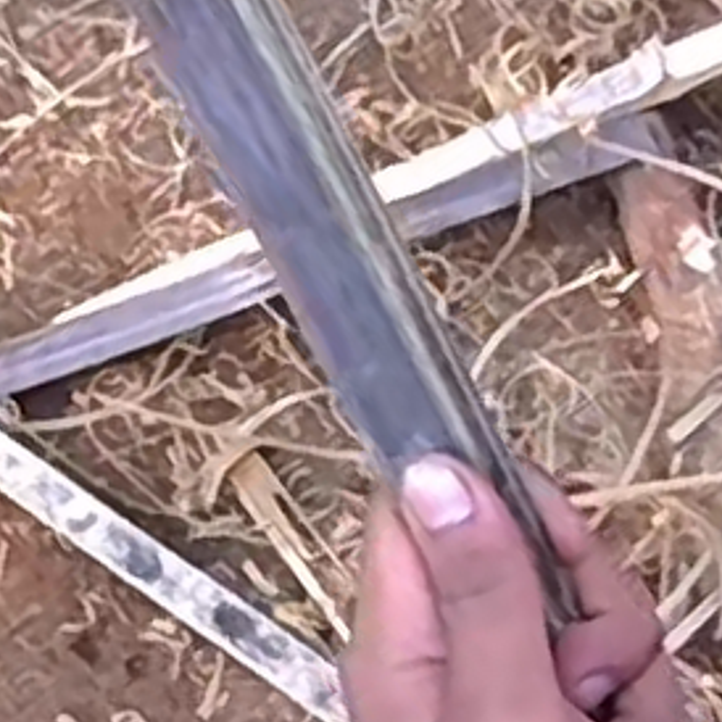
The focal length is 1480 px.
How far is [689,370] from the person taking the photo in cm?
83.9

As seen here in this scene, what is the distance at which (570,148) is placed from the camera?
92.4 cm

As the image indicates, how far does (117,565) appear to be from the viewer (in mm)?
839

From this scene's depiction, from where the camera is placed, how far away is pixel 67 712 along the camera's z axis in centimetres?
81.0

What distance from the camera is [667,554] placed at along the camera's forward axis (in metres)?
0.812

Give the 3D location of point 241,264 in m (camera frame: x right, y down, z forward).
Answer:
(-0.074, -0.059, 0.933)

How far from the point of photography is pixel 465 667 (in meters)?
0.285

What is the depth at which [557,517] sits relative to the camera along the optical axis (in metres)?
0.312

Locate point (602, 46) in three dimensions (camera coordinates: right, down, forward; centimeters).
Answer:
(16.7, -21.6, 103.8)

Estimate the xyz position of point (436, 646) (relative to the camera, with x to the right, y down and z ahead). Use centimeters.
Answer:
(1.5, 5.8, 29.7)

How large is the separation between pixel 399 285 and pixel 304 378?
62.2cm

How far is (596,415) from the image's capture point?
87.5cm

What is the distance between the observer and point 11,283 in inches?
37.98

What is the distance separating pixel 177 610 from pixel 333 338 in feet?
1.821
